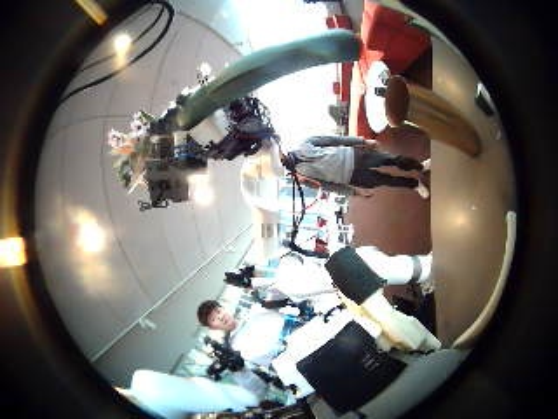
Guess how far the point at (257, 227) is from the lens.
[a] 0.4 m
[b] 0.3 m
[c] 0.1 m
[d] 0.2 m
[a]
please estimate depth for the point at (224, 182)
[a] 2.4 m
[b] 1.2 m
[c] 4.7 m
[a]
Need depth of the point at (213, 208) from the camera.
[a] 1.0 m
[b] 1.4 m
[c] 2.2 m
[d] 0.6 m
[c]
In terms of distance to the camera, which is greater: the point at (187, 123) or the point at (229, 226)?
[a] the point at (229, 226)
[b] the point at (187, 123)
[a]
